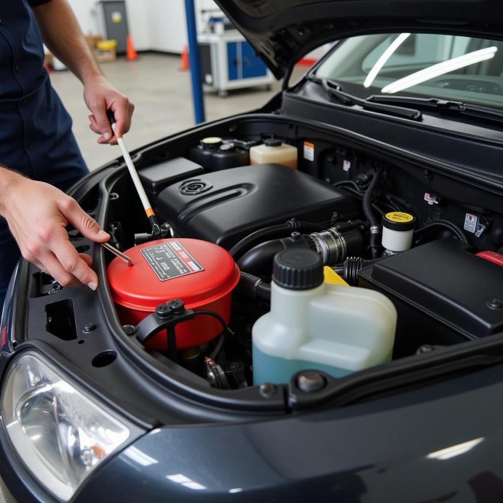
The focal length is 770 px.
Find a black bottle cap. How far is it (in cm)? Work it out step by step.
Pixel: (297, 269)
Edge pixels: (273, 268), (322, 271)
Apparent size = √((322 − 273)² + (271 − 268)²) = 49 px
Physical size ≈ 6.8 cm
Distance from the camera = focal length × physical size / apparent size = 770 × 6.8 / 49 = 106.9 cm
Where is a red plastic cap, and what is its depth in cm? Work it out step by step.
Pixel: (173, 274)
Edge pixels: (108, 280), (237, 268)
Apparent size = √((237 − 108)² + (280 − 268)²) = 130 px
Physical size ≈ 21.6 cm
Distance from the camera = focal length × physical size / apparent size = 770 × 21.6 / 130 = 127.9 cm
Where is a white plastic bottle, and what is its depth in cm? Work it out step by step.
Pixel: (319, 323)
Edge pixels: (258, 320), (395, 329)
Apparent size = √((395 − 258)² + (329 − 320)²) = 137 px
Physical size ≈ 19.3 cm
Distance from the camera = focal length × physical size / apparent size = 770 × 19.3 / 137 = 108.5 cm
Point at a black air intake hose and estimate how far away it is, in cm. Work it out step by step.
Pixel: (313, 241)
Edge pixels: (237, 263), (361, 235)
Apparent size = √((361 − 237)² + (263 − 235)²) = 127 px
Physical size ≈ 23.9 cm
Distance from the camera = focal length × physical size / apparent size = 770 × 23.9 / 127 = 144.9 cm
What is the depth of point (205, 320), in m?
1.232
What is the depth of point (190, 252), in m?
1.339
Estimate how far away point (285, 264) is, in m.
1.056
